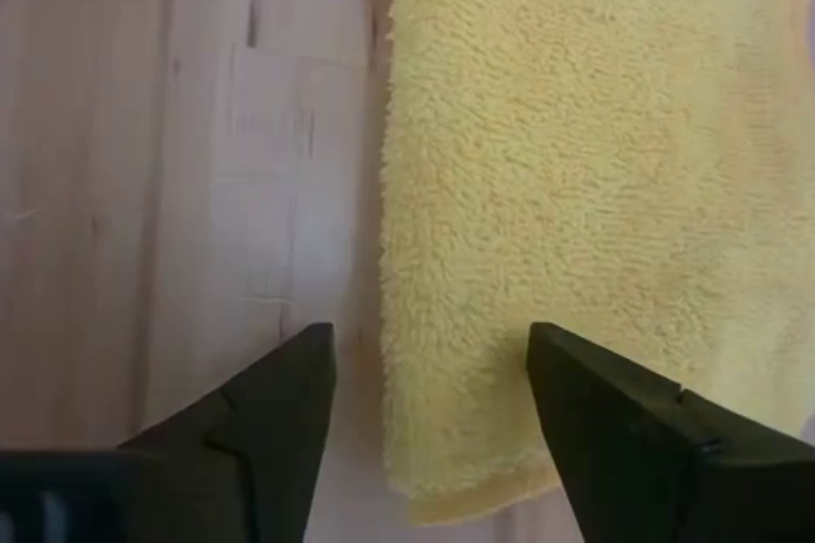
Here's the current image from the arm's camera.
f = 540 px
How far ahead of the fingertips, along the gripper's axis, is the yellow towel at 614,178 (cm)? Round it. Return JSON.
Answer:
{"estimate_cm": 3}
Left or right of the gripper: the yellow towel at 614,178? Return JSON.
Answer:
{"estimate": "right"}
